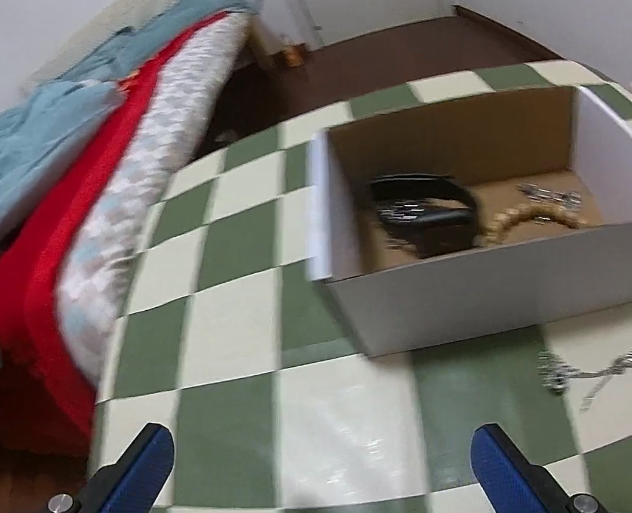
[INFO] foreground pick, the spot at pixel (539, 197) vs the white cardboard box at (509, 297): the white cardboard box at (509, 297)
[INFO] sensor-to-spot at pixel (506, 414) distance: 0.141 m
[INFO] est. distance the spot at pixel (573, 195) to the white cardboard box at (509, 297): 0.123 m
[INFO] closer: the spot at pixel (120, 348) or the spot at pixel (29, 404): the spot at pixel (120, 348)
[INFO] measured depth of the spot at pixel (573, 195): 0.201 m
[INFO] estimated 3D distance, the spot at pixel (396, 46) to the spot at pixel (506, 414): 1.918 m
[INFO] the spot at pixel (450, 218) or the spot at pixel (396, 46) farther away: the spot at pixel (396, 46)
[INFO] distance between the spot at pixel (450, 218) and the spot at pixel (29, 404): 0.578 m
